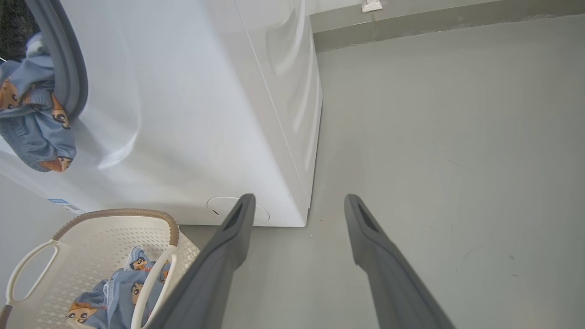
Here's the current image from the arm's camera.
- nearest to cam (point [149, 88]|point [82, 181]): Point [149, 88]
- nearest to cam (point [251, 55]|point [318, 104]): Point [251, 55]
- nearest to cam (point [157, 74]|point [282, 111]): Point [157, 74]
